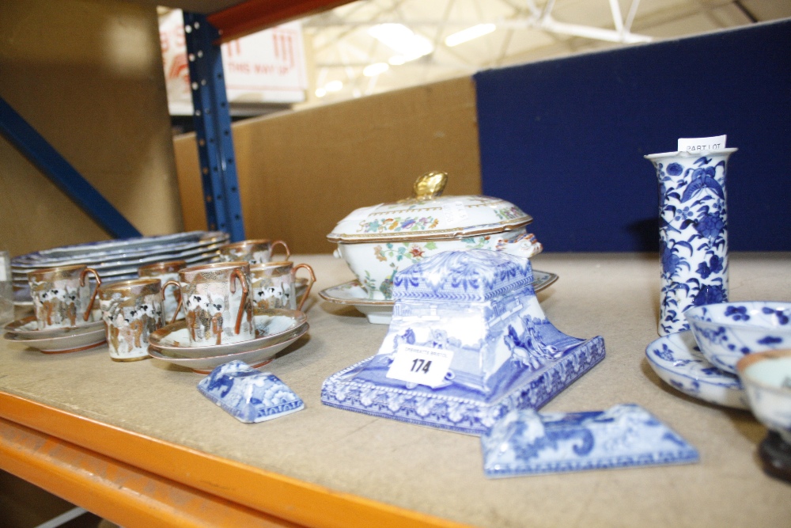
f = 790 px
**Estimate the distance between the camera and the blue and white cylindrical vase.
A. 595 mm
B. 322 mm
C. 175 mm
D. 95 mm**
A

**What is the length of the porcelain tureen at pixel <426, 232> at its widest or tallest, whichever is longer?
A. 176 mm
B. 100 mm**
A

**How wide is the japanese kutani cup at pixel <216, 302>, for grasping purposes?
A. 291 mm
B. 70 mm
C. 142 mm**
B

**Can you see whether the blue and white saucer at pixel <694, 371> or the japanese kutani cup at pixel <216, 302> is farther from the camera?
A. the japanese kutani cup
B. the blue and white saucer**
A

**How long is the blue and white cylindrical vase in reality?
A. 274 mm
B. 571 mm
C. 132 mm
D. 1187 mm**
C

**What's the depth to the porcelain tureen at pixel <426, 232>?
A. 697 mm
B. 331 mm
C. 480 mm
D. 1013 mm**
A

